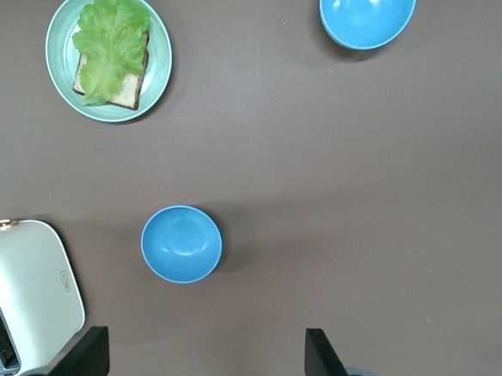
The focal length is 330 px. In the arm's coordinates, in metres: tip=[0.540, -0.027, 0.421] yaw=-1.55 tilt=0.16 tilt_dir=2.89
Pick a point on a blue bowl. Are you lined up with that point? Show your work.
Blue bowl: at (180, 238)
Spot straight below the gripper: (234, 186)
Offset right in the image ~ -0.098 m
Offset up in the image ~ -0.090 m
Image right, in the arm's axes = (cos(yaw), sin(yaw)) = (cos(-1.55), sin(-1.55)) = (0.021, -1.000)
Image up, in the arm's axes = (-sin(yaw), cos(yaw)) = (1.000, 0.021)
Move = offset right * image right + offset up * image up = -0.098 * (0.021, -1.000) + (-0.090) * (1.000, 0.021) = (-0.092, 0.096) m
Goal = tip + move = (0.540, -0.027) + (-0.092, 0.096) = (0.448, 0.069) m
Distance to move = sqrt((-0.092)**2 + 0.096**2) = 0.133 m
Lined up (within 0.02 m)? 0.133 >= 0.02, so no
